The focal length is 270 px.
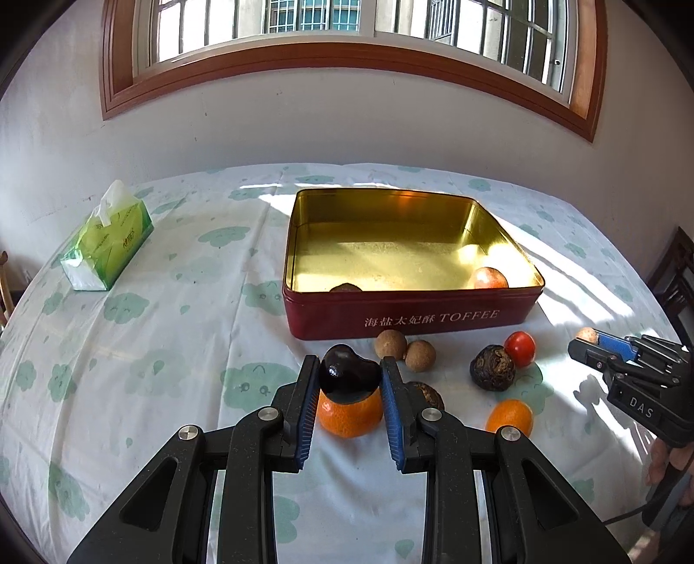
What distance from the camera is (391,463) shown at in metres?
0.142

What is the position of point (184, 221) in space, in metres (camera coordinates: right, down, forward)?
(-0.245, -0.107, 0.335)

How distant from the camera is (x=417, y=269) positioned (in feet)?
0.911

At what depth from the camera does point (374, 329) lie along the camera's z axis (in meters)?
0.206

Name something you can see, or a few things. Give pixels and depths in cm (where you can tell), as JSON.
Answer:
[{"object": "shiny dark chestnut", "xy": [349, 376], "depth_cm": 10.6}, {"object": "orange mandarin", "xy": [349, 418], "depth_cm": 14.0}, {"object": "red toffee tin", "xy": [412, 319], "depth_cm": 20.1}, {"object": "green tissue pack", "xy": [107, 250]}, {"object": "cloud-print tablecloth", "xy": [151, 369], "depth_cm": 17.2}]

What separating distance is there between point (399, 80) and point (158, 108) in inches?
24.48

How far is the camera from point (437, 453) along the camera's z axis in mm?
61

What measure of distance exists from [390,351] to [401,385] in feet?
0.295

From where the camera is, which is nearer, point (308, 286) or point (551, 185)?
point (308, 286)

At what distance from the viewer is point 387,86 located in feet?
1.581

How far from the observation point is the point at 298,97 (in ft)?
1.619

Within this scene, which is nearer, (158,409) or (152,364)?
(158,409)

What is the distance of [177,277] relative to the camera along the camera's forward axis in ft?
0.820

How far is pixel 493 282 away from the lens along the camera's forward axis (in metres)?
0.224

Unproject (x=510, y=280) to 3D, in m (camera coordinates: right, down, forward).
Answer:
(0.181, -0.015, 0.260)

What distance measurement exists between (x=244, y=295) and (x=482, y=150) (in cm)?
70.0

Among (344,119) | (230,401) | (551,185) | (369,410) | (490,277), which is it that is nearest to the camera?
(369,410)

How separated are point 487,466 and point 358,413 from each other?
8.9 centimetres
